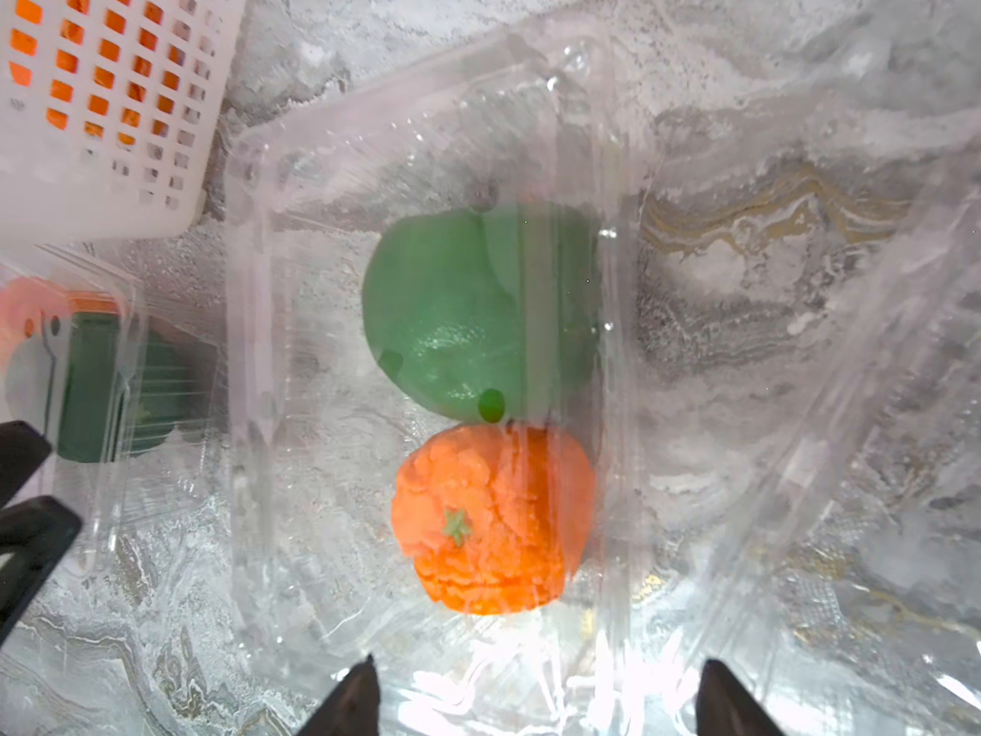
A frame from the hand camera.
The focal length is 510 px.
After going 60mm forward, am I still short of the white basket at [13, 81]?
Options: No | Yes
Yes
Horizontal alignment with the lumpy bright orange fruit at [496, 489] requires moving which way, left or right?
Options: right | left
left
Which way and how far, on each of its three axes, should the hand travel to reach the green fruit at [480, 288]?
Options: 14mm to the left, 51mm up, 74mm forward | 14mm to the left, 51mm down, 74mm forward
14mm to the left, 51mm up, 74mm forward
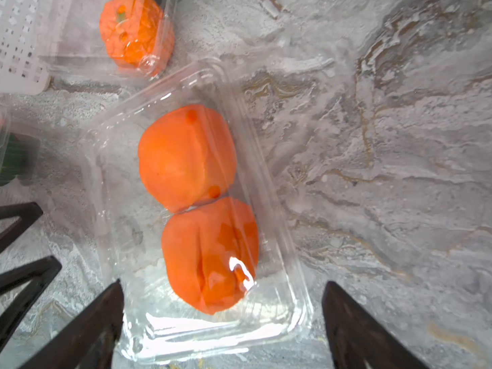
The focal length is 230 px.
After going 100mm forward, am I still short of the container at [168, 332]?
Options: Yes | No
No
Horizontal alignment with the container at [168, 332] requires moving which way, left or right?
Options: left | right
left
